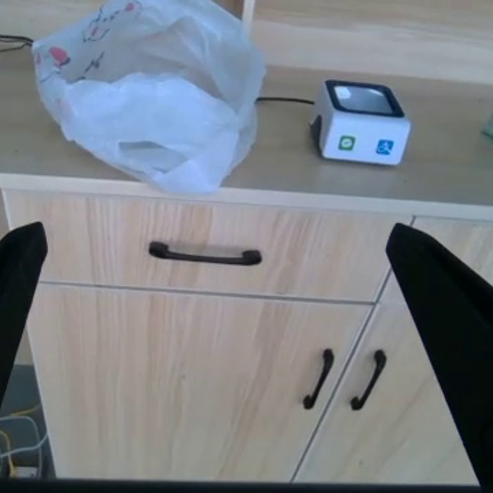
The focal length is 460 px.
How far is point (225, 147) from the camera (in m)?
0.44
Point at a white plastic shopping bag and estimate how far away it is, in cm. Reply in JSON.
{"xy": [185, 129], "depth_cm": 42.7}
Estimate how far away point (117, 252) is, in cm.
52.8
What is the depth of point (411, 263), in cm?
12.2
